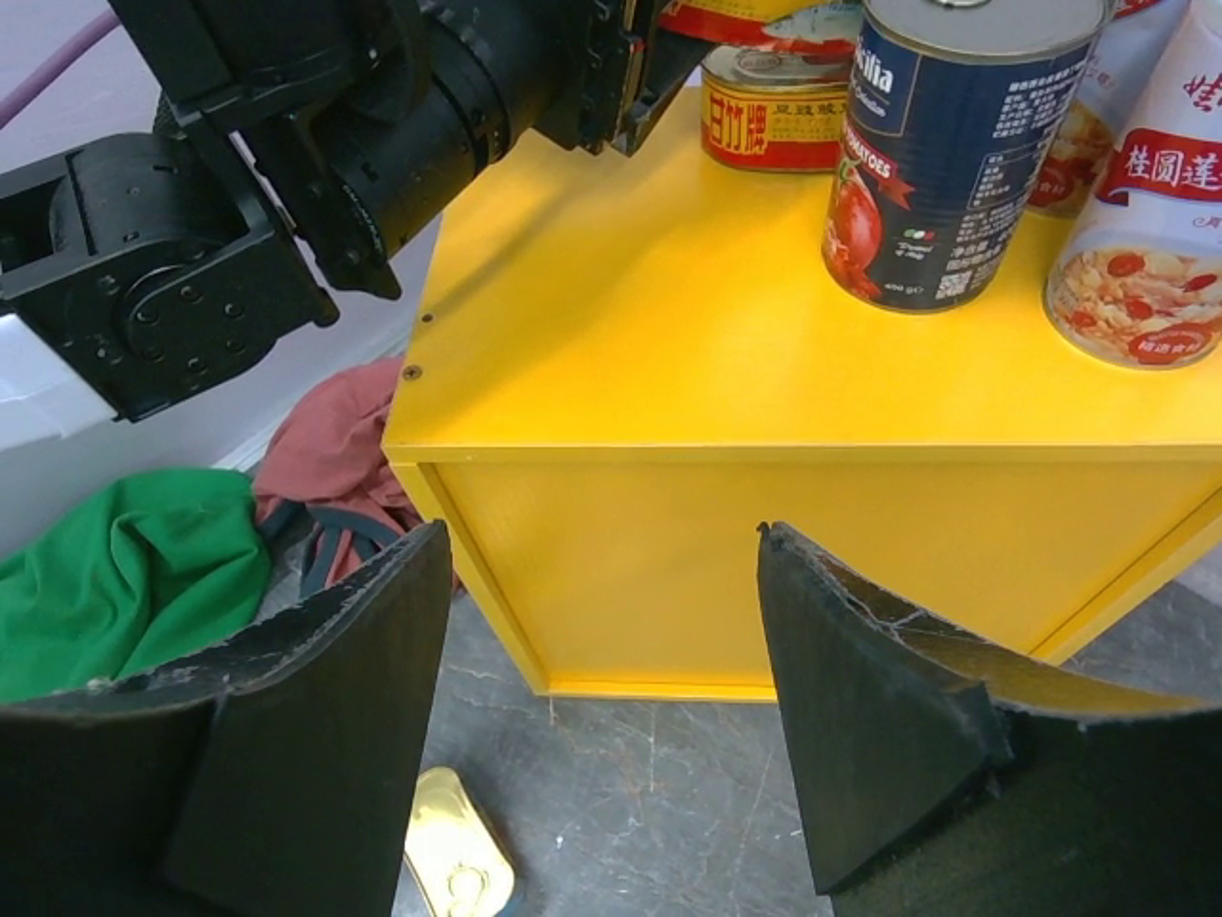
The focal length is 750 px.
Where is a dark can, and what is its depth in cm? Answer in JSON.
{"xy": [961, 85], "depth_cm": 22.4}
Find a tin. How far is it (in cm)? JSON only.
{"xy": [774, 106], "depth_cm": 33.0}
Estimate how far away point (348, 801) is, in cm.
9.2
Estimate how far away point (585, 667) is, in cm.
53.9
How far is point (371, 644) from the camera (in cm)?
10.0
